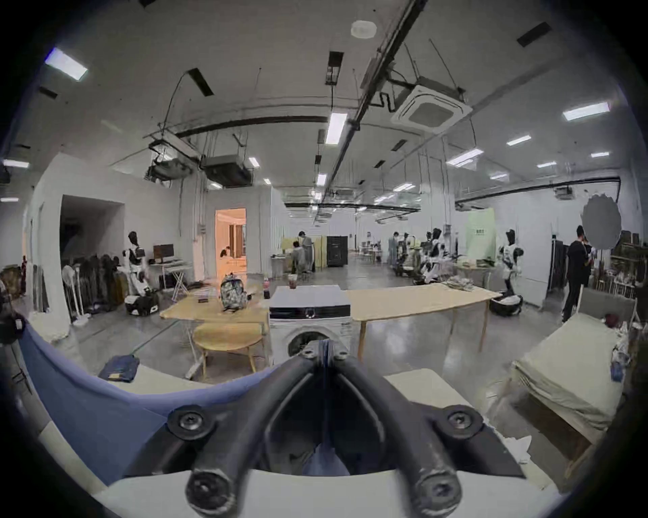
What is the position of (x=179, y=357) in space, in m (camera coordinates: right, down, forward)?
(-1.709, 1.158, 1.643)

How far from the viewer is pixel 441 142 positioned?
534.5 cm

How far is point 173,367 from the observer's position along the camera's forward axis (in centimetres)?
144.7

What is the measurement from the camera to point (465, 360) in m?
1.616

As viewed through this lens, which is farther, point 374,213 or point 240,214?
point 374,213

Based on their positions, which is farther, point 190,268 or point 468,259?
point 190,268

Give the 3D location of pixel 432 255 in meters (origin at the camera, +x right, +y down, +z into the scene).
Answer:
(2.388, -0.090, 3.780)

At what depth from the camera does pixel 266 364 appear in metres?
1.808

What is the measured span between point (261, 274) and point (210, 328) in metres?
4.496

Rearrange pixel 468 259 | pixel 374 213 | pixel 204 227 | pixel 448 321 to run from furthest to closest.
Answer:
pixel 374 213, pixel 204 227, pixel 468 259, pixel 448 321

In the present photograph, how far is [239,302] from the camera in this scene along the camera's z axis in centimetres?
144.9

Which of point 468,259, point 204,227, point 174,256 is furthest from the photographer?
point 204,227

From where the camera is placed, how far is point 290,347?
1.325 meters

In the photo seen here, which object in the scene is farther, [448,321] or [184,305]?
[448,321]

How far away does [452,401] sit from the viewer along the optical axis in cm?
59.9

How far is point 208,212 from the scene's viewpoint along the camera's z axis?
5668 millimetres

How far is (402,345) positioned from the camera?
219.0cm

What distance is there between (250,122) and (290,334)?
3.958 m

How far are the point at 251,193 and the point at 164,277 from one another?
12.307ft

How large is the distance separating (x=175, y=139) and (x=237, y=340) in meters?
3.962

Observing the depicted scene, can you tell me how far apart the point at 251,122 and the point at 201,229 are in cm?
394.1

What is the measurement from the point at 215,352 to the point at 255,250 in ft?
14.588

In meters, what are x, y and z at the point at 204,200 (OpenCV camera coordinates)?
(-4.040, -1.980, 5.512)
